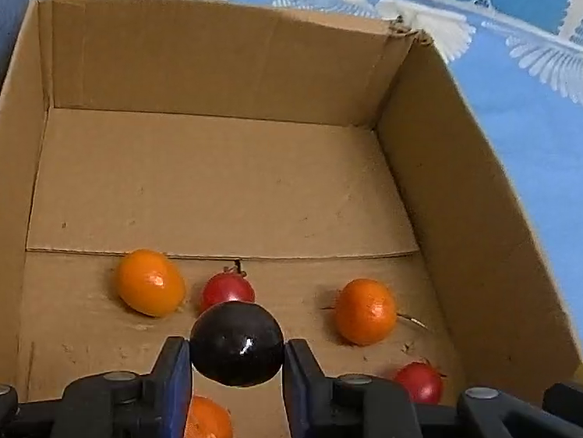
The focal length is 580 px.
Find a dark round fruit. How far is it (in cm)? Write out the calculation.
Location: (235, 340)
Endpoints: (236, 301), (236, 386)
Apparent size = 386 - 301 = 85 px
True size ≈ 2.2 cm
Depth = focal length * true size / apparent size = 580 * 2.2 / 85 = 15.0 cm
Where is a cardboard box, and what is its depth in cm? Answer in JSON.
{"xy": [317, 150], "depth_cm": 44.5}
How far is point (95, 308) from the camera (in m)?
0.33
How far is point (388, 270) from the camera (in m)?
0.39
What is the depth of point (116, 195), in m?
0.38
